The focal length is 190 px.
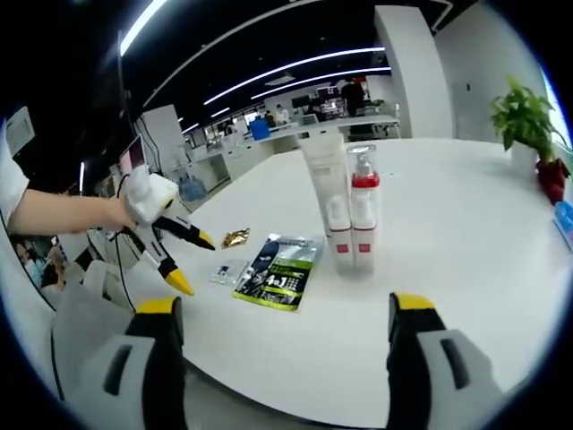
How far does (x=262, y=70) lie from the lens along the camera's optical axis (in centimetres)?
371.2

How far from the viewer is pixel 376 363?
130 millimetres

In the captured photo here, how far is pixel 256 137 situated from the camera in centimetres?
286.8

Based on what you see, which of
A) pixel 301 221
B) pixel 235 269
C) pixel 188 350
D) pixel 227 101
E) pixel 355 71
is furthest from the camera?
pixel 227 101

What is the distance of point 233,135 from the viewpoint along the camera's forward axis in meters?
2.964

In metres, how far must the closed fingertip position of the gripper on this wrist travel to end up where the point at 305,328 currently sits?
0.111

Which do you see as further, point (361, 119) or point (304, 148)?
point (361, 119)

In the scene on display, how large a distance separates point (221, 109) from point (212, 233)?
233.15 inches

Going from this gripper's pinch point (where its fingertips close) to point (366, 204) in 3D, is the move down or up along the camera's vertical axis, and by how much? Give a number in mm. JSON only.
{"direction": "up", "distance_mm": 66}

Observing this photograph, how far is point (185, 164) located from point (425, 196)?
4075 millimetres

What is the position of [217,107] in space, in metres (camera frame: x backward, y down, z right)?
(-4.907, -3.333, -2.108)

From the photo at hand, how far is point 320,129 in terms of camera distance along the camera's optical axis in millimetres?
2266

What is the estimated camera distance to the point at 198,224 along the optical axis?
22.39 inches

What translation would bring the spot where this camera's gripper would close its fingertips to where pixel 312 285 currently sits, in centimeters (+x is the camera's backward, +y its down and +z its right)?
(-12.9, 4.8, 3.0)

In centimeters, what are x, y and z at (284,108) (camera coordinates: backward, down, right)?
(-514.1, -323.0, -1.4)

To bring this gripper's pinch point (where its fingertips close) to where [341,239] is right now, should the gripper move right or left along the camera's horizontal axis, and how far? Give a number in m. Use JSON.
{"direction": "right", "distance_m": 0.060}

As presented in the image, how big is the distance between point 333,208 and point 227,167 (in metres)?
3.136

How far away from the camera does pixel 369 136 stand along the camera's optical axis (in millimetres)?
2839

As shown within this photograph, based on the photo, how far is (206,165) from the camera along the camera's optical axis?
140.95 inches

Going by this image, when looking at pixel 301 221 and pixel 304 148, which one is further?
pixel 301 221

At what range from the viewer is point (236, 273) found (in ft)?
1.055

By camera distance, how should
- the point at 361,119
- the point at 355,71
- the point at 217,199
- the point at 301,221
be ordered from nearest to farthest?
the point at 301,221, the point at 217,199, the point at 361,119, the point at 355,71

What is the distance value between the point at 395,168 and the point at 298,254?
1.502ft

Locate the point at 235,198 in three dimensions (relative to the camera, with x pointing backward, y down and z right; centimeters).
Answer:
(-67.6, -5.7, -18.0)

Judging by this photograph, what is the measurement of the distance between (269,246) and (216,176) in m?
3.809

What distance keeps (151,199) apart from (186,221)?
10.5 centimetres
